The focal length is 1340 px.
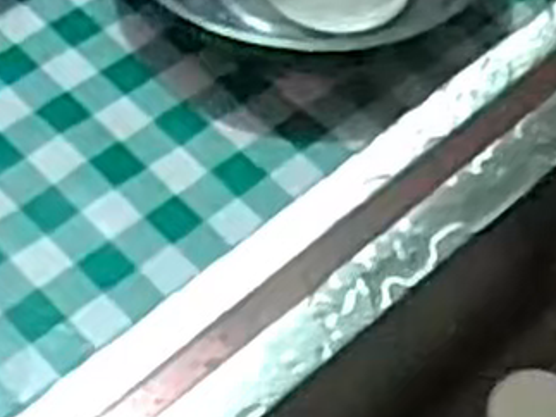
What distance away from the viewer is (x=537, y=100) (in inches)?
30.67

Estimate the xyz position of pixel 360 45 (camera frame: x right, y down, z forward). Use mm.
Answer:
(51, -101, 852)

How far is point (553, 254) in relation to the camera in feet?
3.087

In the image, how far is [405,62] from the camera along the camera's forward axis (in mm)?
857

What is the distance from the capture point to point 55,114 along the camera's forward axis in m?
0.804

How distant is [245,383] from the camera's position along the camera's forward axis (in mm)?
658

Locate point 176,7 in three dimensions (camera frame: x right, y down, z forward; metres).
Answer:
(-0.064, -0.125, 0.850)

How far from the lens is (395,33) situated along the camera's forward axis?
85.6cm

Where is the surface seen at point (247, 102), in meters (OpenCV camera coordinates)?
(-0.019, -0.064, 0.828)

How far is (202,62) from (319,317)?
229 millimetres

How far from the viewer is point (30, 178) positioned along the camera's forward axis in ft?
2.534

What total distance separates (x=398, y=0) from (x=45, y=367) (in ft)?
1.146

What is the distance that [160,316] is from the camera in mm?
675

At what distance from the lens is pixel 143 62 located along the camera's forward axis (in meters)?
0.838
